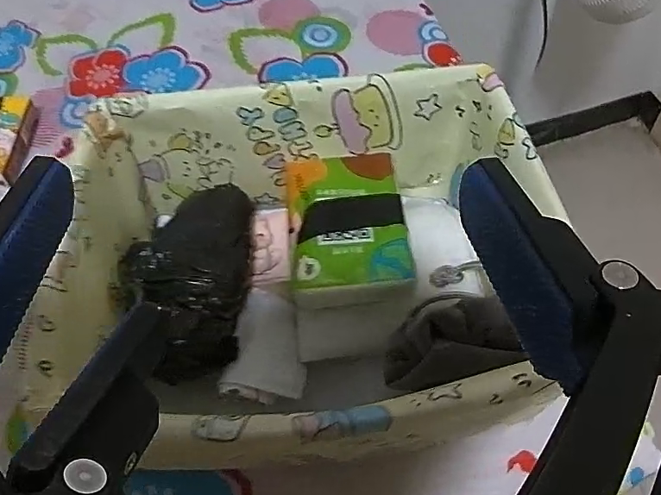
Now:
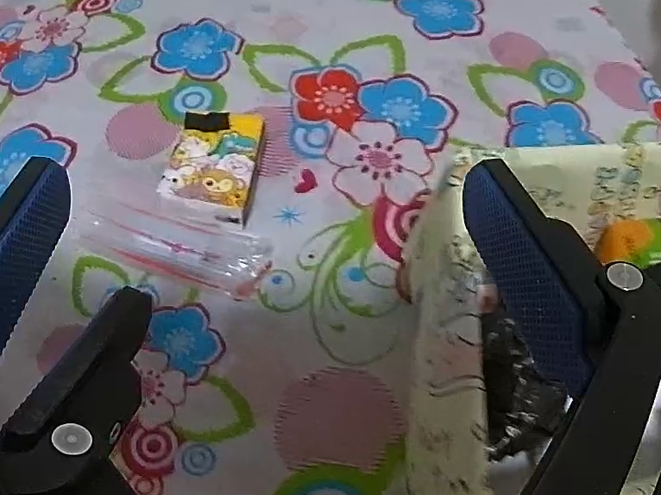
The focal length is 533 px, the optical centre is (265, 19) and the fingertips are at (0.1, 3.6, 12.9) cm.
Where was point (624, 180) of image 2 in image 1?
[277, 119]
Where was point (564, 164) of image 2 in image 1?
[198, 106]
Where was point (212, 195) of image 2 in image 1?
out of view
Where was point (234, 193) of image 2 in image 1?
out of view
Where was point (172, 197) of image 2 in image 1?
out of view
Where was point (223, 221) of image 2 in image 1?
out of view
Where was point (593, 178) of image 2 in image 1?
[237, 118]
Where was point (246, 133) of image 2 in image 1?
[12, 110]
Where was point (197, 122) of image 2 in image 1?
out of view
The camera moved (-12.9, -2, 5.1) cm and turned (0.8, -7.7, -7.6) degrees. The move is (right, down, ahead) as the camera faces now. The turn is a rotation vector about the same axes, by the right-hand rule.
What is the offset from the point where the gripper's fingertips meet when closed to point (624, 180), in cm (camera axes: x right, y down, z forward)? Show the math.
In image 1: (277, 119)
Lens distortion: too large to triangulate
Depth by eye ≈ 19.1 cm
Right of the camera ≈ 16.1 cm
Down from the camera ≈ 7.2 cm
Offset = (right, down, depth) - fingertips = (16.1, 7.2, 19.1) - (0.1, 3.6, 12.9) = (16.0, 3.6, 6.2) cm
Between the fingers? no
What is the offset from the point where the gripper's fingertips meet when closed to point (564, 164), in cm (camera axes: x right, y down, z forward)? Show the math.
In image 1: (198, 106)
Lens distortion: too large to triangulate
Depth by eye ≈ 19.1 cm
Right of the camera ≈ 12.5 cm
Down from the camera ≈ 6.1 cm
Offset = (right, down, depth) - fingertips = (12.5, 6.1, 19.1) - (0.1, 3.6, 12.9) = (12.4, 2.5, 6.2) cm
Between the fingers? no
